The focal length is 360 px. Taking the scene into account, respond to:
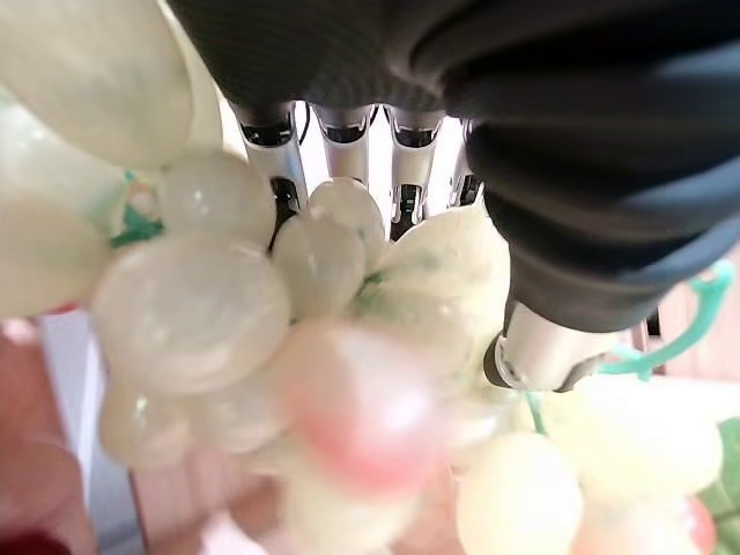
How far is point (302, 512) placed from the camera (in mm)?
93

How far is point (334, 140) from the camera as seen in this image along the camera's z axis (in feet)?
0.410

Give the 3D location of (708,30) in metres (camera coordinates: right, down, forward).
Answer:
(0.031, -0.025, 0.034)

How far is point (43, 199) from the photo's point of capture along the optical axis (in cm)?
9.8

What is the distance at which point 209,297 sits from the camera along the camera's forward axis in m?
0.089

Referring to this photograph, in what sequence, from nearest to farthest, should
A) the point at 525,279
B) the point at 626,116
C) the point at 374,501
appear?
the point at 626,116
the point at 525,279
the point at 374,501

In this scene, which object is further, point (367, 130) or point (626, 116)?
point (367, 130)

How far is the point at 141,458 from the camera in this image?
0.296 feet

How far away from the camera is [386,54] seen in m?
0.061

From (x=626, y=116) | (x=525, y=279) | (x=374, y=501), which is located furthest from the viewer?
(x=374, y=501)

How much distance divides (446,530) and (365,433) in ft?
0.180

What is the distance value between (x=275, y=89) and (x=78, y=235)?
70mm

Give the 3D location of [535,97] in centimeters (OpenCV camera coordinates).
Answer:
(1.9, -2.5, 4.5)

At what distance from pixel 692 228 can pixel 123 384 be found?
11.5 centimetres

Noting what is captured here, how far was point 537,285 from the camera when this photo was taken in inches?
2.66

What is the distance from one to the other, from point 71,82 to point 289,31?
6.4cm

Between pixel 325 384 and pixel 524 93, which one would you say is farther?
pixel 325 384

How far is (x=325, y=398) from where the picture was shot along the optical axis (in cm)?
9.6

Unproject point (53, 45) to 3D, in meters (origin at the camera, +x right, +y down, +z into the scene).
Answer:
(-0.072, -0.056, 0.080)

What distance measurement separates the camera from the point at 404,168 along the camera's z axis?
0.451 feet

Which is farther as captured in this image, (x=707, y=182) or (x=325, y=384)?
(x=325, y=384)

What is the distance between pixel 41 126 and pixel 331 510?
4.98 inches
